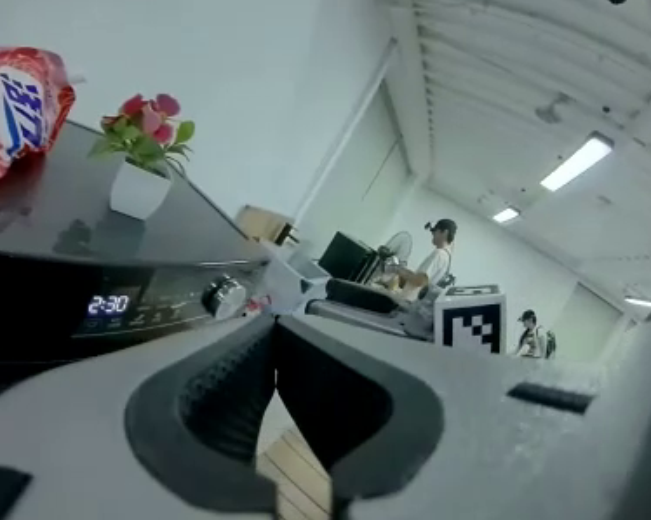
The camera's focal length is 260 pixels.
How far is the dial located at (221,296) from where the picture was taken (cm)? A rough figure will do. 36 cm.
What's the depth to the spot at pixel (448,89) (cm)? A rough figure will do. 235 cm.
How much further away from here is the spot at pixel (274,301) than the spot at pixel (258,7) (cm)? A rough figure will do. 84 cm.
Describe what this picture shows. A tilted view past a gripper's dark jaws shows a black-topped appliance with a control panel, a small potted plant and a red package, with people and equipment in a white room behind.
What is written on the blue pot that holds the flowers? The pot is white, not blue, and no writing is visible on it.
